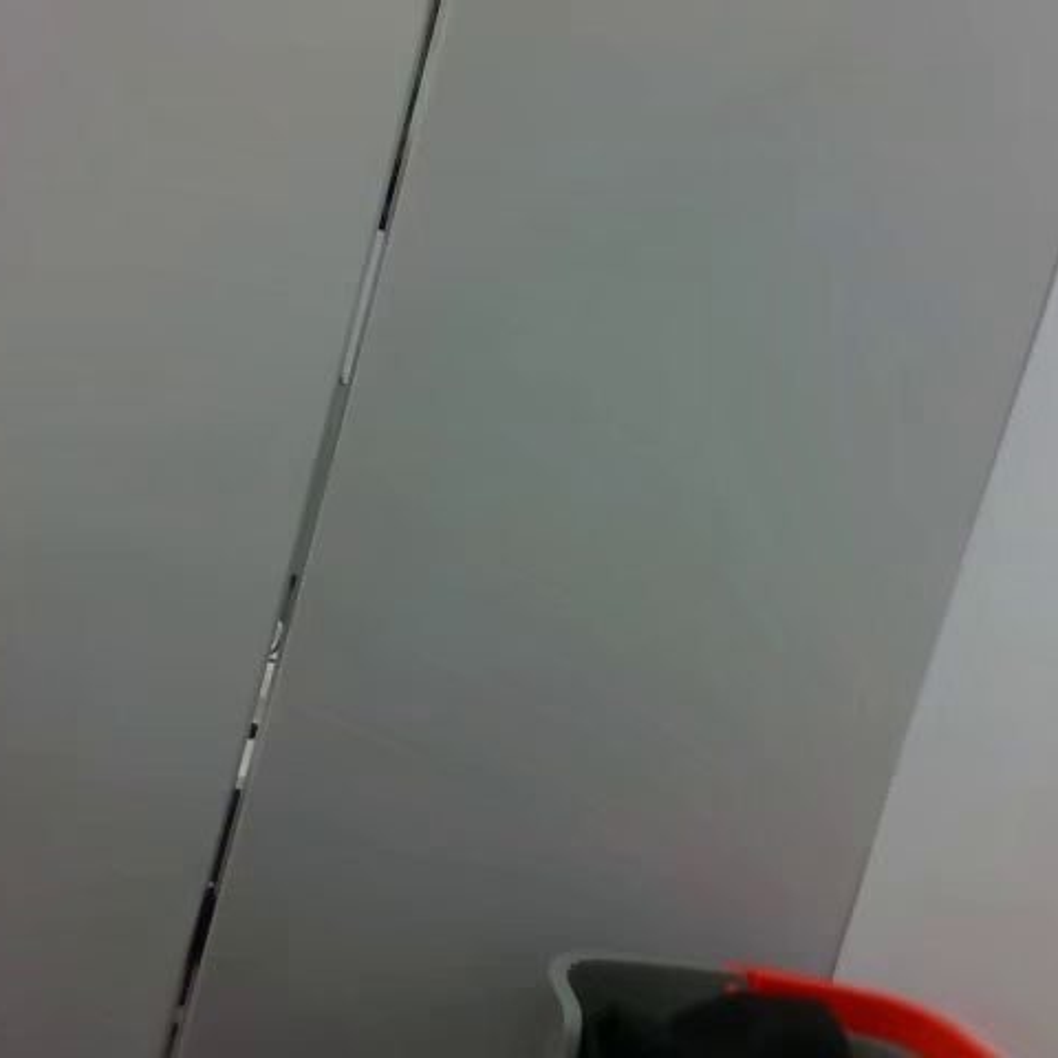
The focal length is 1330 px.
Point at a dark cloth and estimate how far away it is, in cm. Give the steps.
Location: (739, 1023)
Endpoints: (587, 1024), (838, 1024)
Apparent size = 838 - 587 = 251 px
Actual size ~ 11.9 cm
Depth = focal length * actual size / apparent size = 1330 * 11.9 / 251 = 63.1 cm
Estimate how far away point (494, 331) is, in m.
0.734
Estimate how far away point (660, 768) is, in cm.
80.2
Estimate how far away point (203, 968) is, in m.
0.760
